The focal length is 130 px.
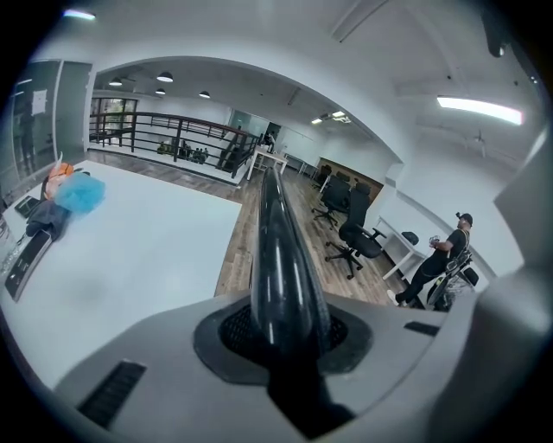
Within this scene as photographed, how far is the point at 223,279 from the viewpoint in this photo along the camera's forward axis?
1.00 meters

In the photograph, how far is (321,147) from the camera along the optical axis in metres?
6.00

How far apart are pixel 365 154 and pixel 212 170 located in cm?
537.7

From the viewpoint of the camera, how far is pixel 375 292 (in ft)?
5.30

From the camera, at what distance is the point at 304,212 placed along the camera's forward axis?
2967 millimetres

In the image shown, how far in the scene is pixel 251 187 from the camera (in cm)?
295.6

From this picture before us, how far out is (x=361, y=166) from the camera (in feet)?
14.29

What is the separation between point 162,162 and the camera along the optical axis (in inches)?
86.96

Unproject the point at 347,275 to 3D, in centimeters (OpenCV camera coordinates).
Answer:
(96.7, 72.6, 164.6)

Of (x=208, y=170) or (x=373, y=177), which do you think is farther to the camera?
(x=373, y=177)

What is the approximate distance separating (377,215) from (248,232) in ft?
12.41

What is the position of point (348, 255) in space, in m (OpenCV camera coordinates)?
(1.057, 0.481, 1.820)

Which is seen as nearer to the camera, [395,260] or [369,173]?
[395,260]

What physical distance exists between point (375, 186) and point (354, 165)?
61.72 inches

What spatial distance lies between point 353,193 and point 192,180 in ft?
9.12

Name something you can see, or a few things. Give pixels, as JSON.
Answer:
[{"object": "person", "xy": [441, 259]}]

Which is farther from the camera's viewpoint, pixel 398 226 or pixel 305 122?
pixel 305 122

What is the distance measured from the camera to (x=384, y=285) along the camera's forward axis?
1.82 meters
